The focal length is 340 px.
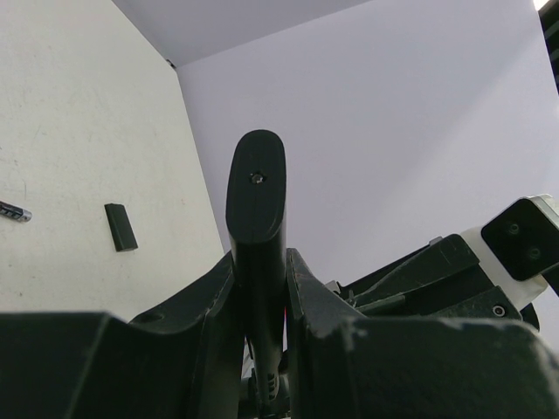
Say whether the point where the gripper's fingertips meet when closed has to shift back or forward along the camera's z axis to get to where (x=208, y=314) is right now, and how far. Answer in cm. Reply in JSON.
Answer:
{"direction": "back", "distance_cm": 7.4}

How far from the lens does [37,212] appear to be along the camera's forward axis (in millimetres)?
319

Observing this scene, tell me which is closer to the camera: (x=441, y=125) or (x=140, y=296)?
(x=140, y=296)

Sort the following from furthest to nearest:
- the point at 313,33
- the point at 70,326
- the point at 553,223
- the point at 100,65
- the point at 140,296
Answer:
1. the point at 313,33
2. the point at 100,65
3. the point at 140,296
4. the point at 553,223
5. the point at 70,326

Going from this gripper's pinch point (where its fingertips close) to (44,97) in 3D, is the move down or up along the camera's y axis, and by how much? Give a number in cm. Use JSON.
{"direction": "up", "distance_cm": 14.5}

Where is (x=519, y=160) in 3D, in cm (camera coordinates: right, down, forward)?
(59.4, -13.1, 83.5)

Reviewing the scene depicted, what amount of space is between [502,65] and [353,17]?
398 mm

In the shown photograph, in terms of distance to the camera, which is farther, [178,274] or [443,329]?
[178,274]

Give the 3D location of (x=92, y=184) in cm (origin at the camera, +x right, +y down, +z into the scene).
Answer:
(-22.5, -3.5, 41.4)

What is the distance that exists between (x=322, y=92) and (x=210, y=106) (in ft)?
0.991

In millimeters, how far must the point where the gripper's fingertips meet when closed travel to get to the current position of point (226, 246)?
751

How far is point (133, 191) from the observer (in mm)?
508

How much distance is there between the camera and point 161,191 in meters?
0.606

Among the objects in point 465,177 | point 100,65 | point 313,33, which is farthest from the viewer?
point 313,33

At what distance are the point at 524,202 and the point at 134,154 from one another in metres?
0.514

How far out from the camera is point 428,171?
33.46 inches

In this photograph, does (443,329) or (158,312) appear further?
(158,312)

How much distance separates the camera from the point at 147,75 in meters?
0.695

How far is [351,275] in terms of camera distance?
0.844m

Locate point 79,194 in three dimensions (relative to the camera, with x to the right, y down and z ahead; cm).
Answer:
(-22.5, -2.2, 38.7)

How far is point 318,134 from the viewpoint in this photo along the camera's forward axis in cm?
88.6

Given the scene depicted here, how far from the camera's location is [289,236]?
0.870 meters

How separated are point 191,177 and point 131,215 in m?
0.318

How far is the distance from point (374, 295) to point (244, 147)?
12.5 cm

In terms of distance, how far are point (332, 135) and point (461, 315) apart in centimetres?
74.5

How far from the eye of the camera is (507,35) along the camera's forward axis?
86.0 centimetres

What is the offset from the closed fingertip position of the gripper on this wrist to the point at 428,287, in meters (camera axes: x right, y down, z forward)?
(0.093, 0.026, 0.049)
